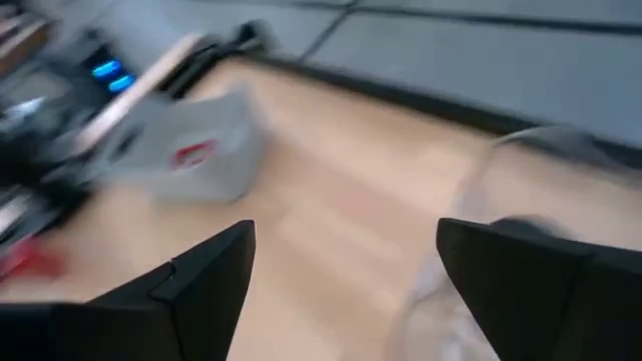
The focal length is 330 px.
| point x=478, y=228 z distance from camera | 0.09 meters |
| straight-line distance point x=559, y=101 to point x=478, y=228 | 1.48 meters |
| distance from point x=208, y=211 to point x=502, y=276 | 0.38 meters |
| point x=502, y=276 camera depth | 0.08 meters |
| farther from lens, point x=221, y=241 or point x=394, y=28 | point x=394, y=28 |
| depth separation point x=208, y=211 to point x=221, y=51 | 0.18 meters |
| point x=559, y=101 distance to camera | 1.24 meters |
